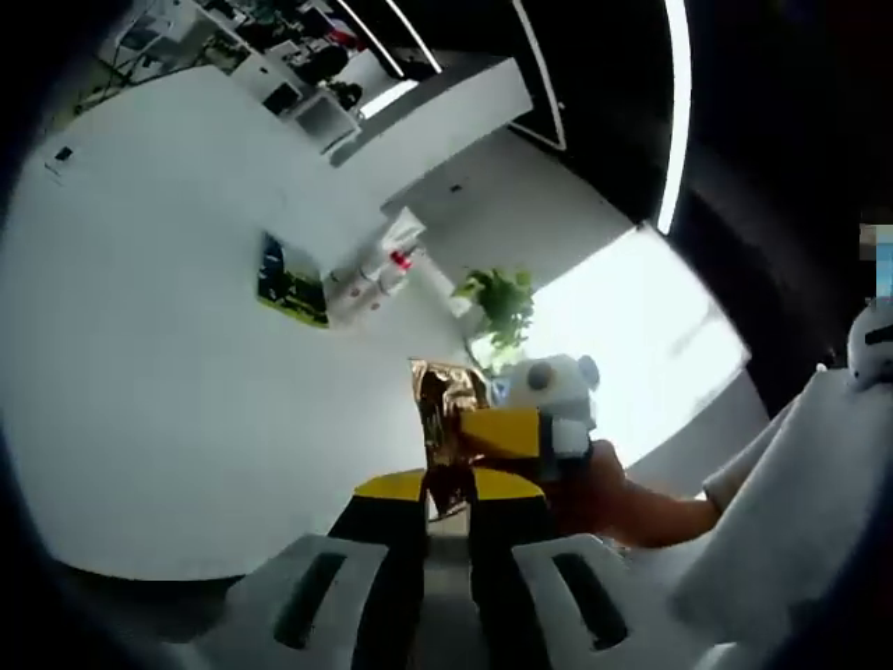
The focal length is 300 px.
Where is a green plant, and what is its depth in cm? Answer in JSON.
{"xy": [504, 296], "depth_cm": 116.8}
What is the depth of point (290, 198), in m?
0.493
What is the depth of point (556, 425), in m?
0.153
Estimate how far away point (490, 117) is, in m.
2.501
